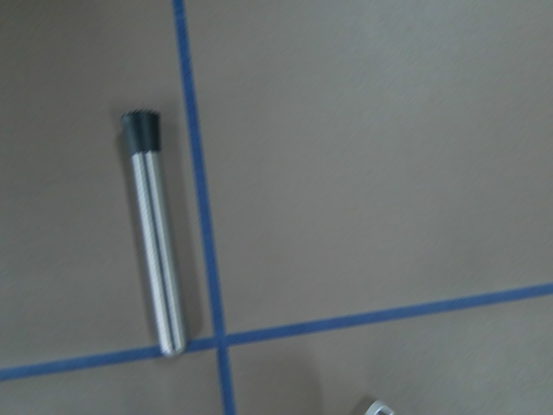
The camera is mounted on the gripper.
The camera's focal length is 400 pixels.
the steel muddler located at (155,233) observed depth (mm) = 348
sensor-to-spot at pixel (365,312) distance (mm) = 364
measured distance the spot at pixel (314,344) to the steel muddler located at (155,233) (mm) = 171
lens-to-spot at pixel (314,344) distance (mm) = 358
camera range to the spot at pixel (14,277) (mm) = 348
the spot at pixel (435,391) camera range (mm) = 361
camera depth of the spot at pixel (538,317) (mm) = 373
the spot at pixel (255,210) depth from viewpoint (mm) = 366
